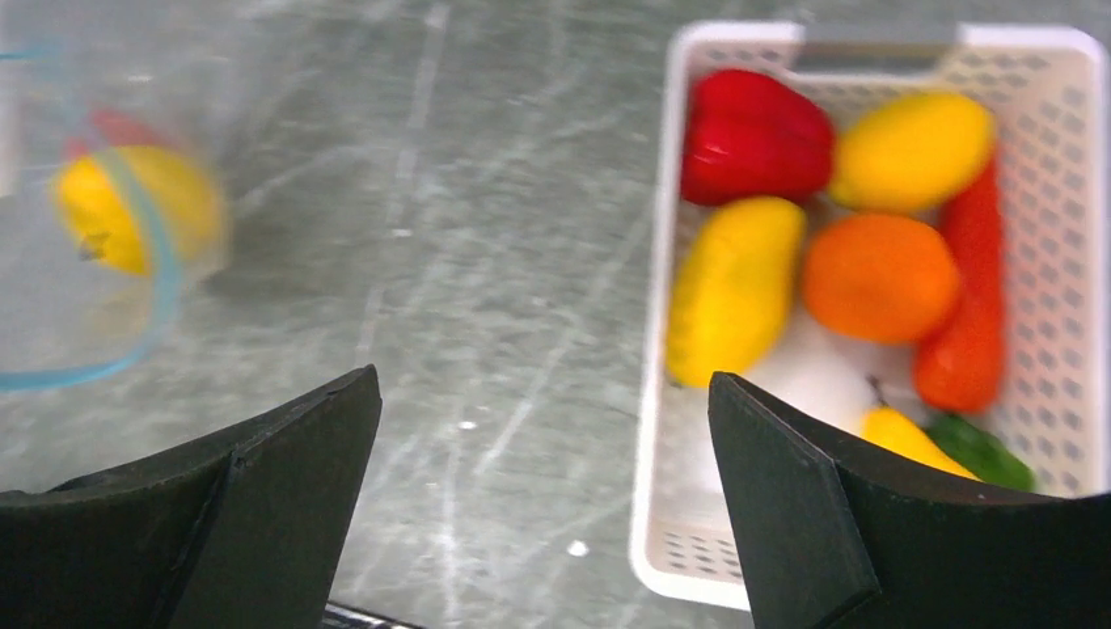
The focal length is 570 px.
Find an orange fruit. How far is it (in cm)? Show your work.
Location: (881, 275)
Edges: (872, 341), (890, 215)
Size in pixels = √((890 - 872)² + (341 - 215)²) = 127 px
Actual size ≈ 6.8 cm
Depth = focal length × actual size / size in pixels = 570 × 6.8 / 127 = 30.5 cm
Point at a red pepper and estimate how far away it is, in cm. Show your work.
Location: (962, 354)
Edges: (955, 410), (974, 183)
Size in pixels = √((974 - 955)² + (410 - 183)²) = 228 px
Actual size ≈ 13.2 cm
Depth = focal length × actual size / size in pixels = 570 × 13.2 / 228 = 33.0 cm
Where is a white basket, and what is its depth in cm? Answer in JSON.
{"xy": [1027, 68], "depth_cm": 29.3}
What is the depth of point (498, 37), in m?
0.410
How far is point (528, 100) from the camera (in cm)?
40.1
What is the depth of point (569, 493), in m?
0.365
